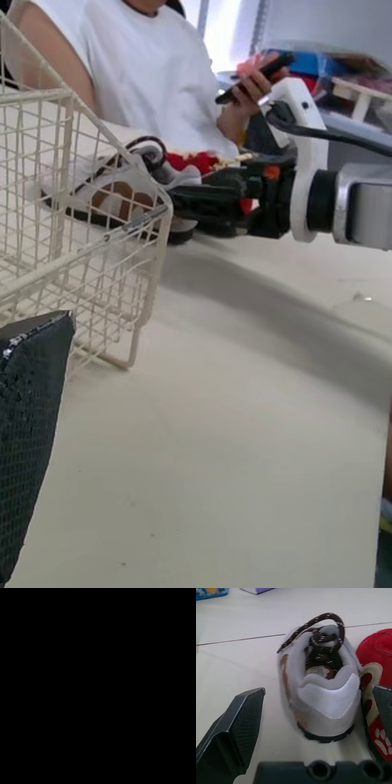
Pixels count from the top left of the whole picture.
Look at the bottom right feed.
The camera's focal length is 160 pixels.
Q: Is the spot at [198, 659] further away from the camera than the spot at [303, 754]?
A: Yes.
Q: At what distance from the camera does the red shoe located at [391, 666] appear? No need to be exact.
A: 11 cm.
Q: How much distance separates the camera from the spot at [373, 694]? No need to be exact.
A: 10 cm.
Q: How far away does the spot at [227, 665] sit from the point where this was shot? No need to be exact.
A: 19 cm.
